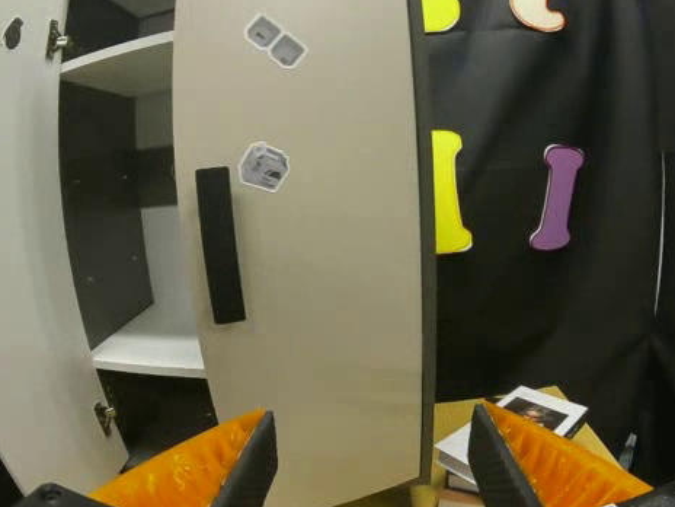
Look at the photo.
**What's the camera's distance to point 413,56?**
It's about 42.0 centimetres away.

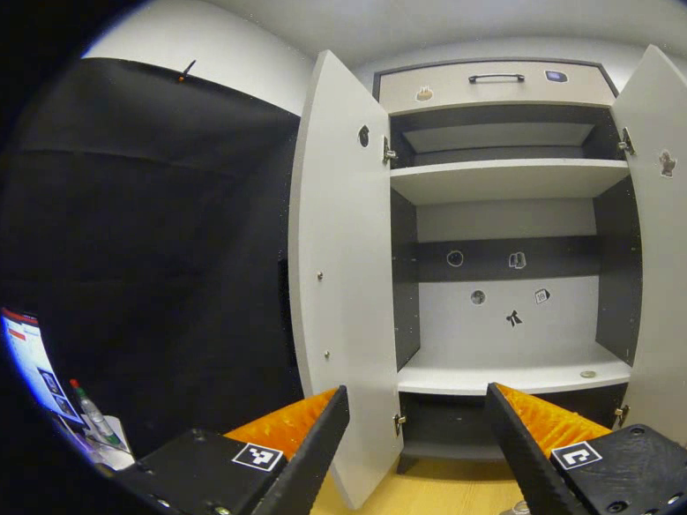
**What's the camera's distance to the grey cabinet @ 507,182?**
It's about 50.5 centimetres away.

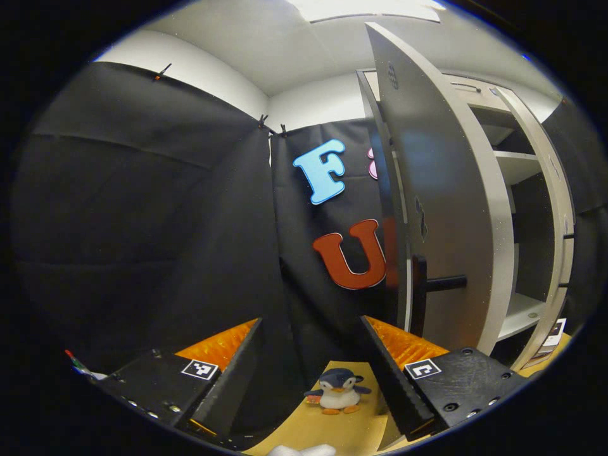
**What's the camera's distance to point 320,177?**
It's about 107.1 centimetres away.

